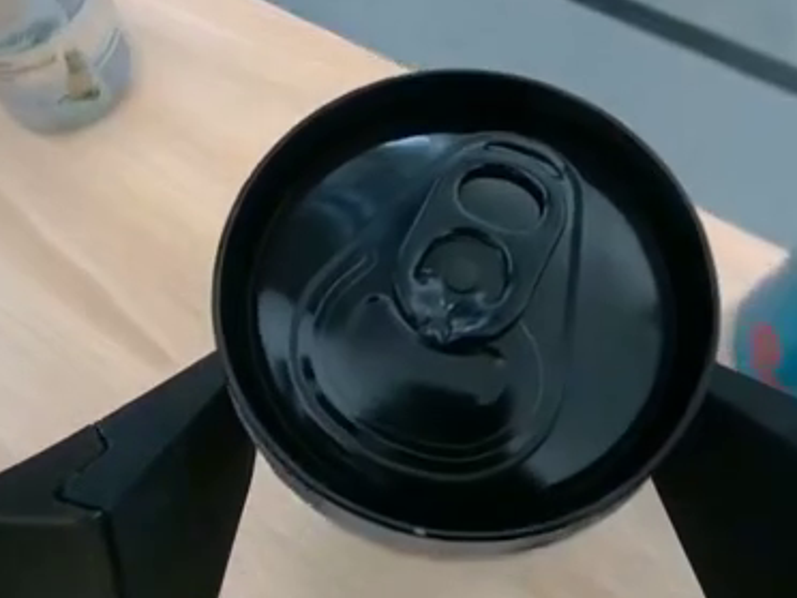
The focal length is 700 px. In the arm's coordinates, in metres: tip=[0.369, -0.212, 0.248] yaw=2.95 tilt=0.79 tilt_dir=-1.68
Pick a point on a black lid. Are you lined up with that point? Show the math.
Black lid: pixel (463, 292)
Spot straight below the gripper: (455, 362)
Offset right in the picture: about 0.001 m
Offset up in the picture: about 0.002 m
Picture right, in the arm's axes = (cos(yaw), sin(yaw)) = (cos(2.95), sin(2.95)) = (-0.982, 0.190)
Picture up, in the arm's axes = (-sin(yaw), cos(yaw)) = (-0.190, -0.982)
Move = offset right * picture right + offset up * picture up = 0.001 * (-0.982, 0.190) + 0.002 * (-0.190, -0.982) = (-0.001, -0.002) m
Goal = tip + move = (0.369, -0.212) + (-0.001, -0.002) = (0.368, -0.214) m
Length of the move = sqrt((-0.001)^2 + (-0.002)^2) = 0.002 m
Lined up (within 0.02 m)? 0.002 < 0.02, so yes
